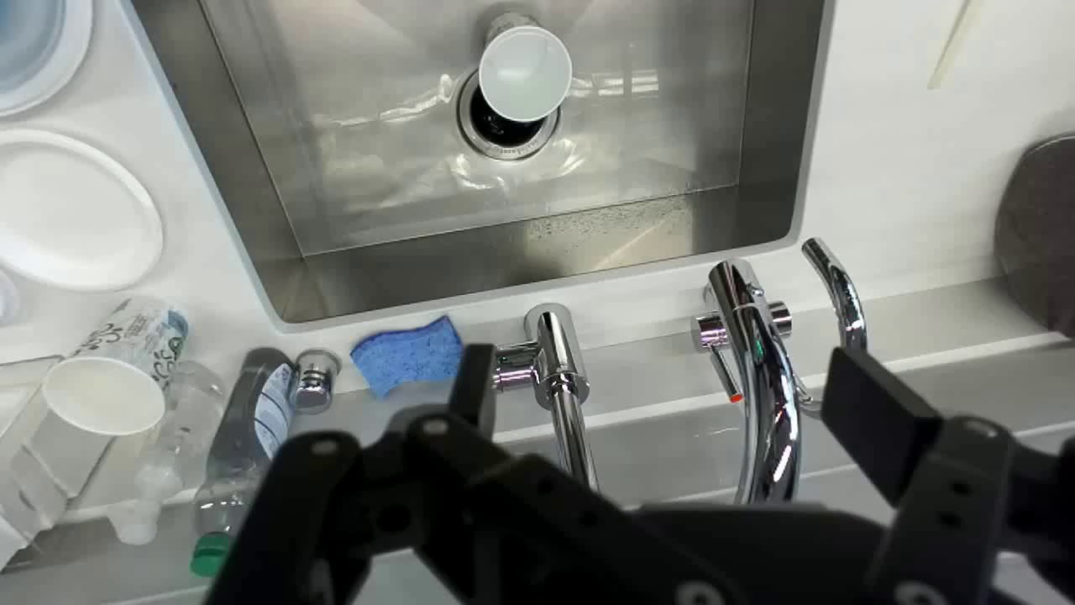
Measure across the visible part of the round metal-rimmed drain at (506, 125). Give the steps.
True size ~ 11.3 cm
Opposite edges: (457, 104), (546, 142)
Apparent size = sqrt((546 - 457)**2 + (142 - 104)**2) = 97 px
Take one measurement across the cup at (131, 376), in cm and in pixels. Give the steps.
True size ~ 8.8 cm
Opposite edges: (91, 333), (164, 412)
Apparent size = sqrt((164 - 91)**2 + (412 - 333)**2) = 108 px
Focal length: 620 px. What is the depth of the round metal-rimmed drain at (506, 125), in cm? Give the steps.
Depth = focal length * true size / apparent size = 620 * 11.3 / 97 = 72.2 cm
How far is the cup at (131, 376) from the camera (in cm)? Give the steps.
Depth = focal length * true size / apparent size = 620 * 8.8 / 108 = 50.5 cm
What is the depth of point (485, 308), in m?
0.650
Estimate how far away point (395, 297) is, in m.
0.692
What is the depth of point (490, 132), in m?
0.716
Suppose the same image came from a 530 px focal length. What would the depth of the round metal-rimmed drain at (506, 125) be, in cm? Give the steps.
Depth = focal length * true size / apparent size = 530 * 11.3 / 97 = 61.7 cm
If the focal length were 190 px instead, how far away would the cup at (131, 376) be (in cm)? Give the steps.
Depth = focal length * true size / apparent size = 190 * 8.8 / 108 = 15.5 cm
